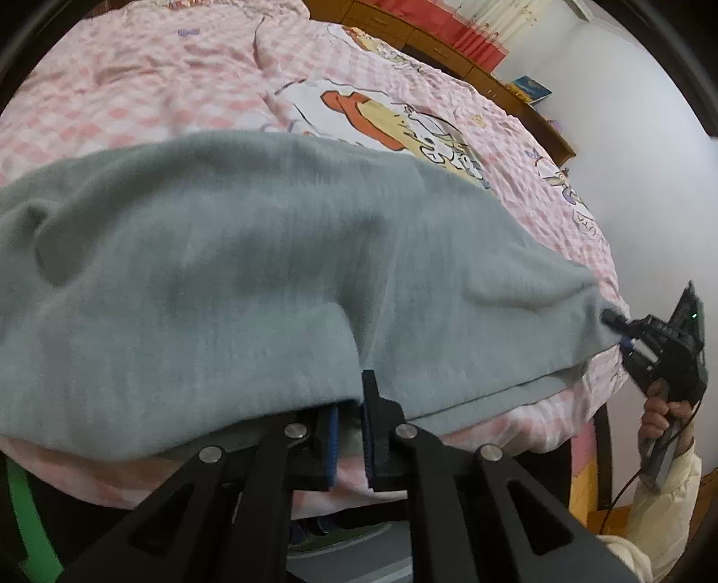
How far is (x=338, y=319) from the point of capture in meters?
0.129

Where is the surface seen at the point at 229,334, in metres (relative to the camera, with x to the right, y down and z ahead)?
(-0.049, 0.012, 0.106)

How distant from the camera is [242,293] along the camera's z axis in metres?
0.113

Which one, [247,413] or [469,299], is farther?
[469,299]

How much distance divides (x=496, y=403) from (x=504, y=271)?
10.5 cm

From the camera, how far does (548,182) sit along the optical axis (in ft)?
1.914

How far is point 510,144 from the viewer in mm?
569

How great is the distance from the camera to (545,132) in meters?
1.492

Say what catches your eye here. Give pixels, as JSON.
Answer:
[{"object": "pink checked sheet", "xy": [134, 90]}, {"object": "white wall", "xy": [628, 134]}, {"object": "wooden headboard", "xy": [448, 49]}, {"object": "book", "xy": [531, 88]}]

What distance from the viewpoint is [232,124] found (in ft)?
0.498

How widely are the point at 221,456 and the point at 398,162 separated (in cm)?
19.6

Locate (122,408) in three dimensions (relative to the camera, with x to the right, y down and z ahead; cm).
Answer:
(-8.7, 3.9, 7.4)

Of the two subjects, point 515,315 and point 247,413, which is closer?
point 247,413

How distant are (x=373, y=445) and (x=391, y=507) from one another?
0.363 metres

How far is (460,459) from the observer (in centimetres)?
6.9

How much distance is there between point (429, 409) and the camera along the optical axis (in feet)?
0.475

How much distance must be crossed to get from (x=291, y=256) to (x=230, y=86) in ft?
0.865

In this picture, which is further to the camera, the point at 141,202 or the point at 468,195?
the point at 468,195
